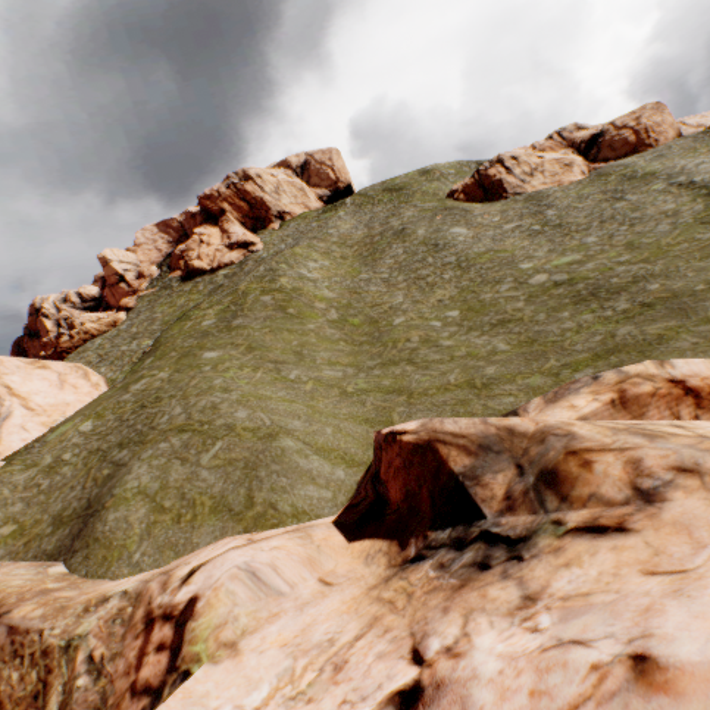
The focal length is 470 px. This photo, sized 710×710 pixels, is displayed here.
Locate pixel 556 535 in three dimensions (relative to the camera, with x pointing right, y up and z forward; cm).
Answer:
(331, -296, 749)

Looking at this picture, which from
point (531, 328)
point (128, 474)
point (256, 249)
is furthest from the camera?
point (256, 249)

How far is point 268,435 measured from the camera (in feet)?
55.3

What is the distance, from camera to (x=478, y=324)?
86.5 feet

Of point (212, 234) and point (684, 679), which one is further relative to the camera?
point (212, 234)

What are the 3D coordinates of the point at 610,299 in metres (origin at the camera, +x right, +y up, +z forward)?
(12.35, 2.68, 22.36)

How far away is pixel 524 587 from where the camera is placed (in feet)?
22.1

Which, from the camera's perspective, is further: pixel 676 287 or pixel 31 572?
pixel 676 287

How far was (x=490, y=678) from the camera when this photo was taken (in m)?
5.05

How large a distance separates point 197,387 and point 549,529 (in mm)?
17812

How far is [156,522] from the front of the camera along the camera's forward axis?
14036 millimetres

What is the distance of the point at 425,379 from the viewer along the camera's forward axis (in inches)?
860

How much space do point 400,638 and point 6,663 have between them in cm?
901

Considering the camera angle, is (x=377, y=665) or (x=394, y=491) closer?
(x=377, y=665)

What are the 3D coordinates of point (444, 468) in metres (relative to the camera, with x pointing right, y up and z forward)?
(2.01, -2.53, 10.32)

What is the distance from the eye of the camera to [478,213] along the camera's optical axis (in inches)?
2001

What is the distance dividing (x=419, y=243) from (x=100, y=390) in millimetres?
29817

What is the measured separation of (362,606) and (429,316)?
22884 mm

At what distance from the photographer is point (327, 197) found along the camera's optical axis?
263 feet

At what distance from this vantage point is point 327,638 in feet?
25.4

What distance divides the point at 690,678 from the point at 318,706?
4489mm

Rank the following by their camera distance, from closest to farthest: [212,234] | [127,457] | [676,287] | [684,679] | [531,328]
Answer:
[684,679], [127,457], [676,287], [531,328], [212,234]

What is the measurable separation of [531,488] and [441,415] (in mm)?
9509
